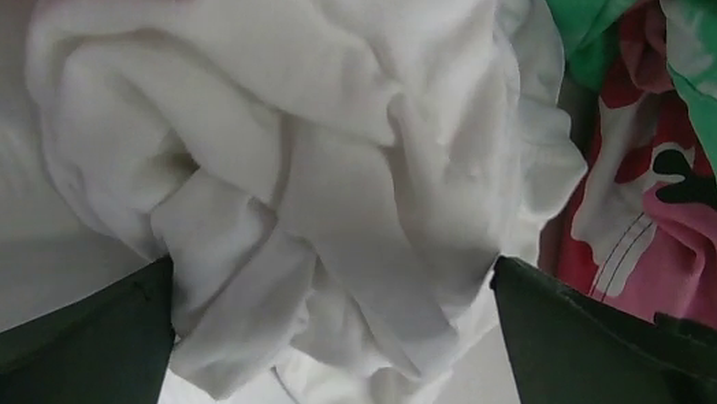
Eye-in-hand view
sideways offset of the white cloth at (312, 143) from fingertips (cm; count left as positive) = 0.5
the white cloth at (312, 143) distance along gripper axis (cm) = 0.6
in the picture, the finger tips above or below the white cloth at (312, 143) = below
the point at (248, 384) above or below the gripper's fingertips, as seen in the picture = below
